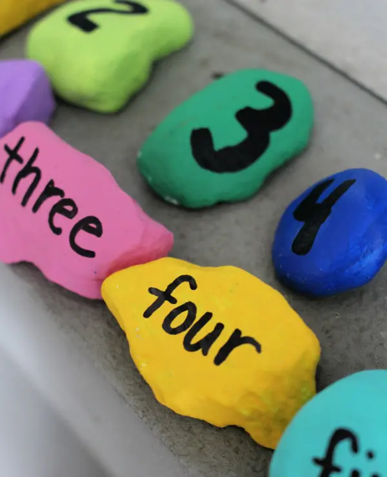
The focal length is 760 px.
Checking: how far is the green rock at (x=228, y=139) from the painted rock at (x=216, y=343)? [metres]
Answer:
0.06 metres
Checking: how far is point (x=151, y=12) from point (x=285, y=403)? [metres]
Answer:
0.13 metres
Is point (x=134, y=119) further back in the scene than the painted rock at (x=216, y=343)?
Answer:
yes
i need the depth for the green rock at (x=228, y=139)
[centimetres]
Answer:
21 centimetres
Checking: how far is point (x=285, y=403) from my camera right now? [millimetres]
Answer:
183 millimetres
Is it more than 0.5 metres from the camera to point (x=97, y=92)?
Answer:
no
